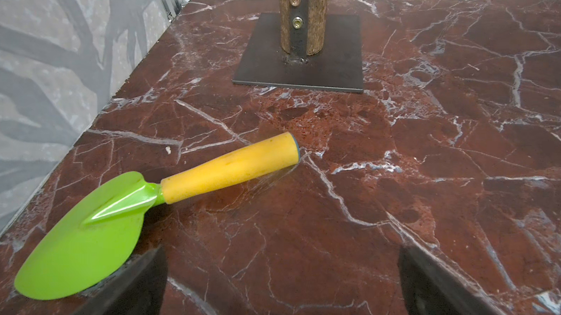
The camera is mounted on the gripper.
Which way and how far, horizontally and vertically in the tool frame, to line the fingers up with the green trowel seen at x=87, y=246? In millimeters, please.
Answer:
125 to the left, 45 down
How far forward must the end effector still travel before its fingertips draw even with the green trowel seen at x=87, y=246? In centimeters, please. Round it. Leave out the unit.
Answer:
4
